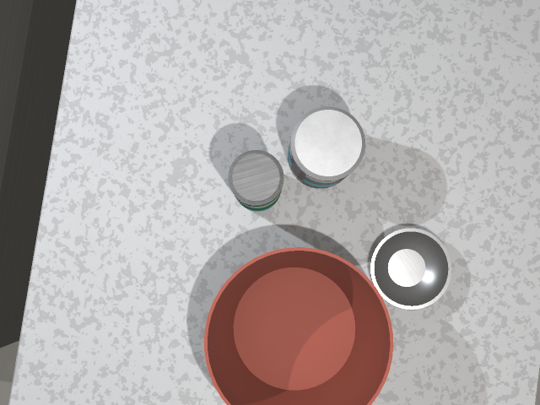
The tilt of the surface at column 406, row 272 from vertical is 90 degrees.
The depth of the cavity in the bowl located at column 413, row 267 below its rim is 25 millimeters.
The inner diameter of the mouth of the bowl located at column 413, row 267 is 81 millimeters.
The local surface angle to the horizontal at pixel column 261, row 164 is 0 degrees.
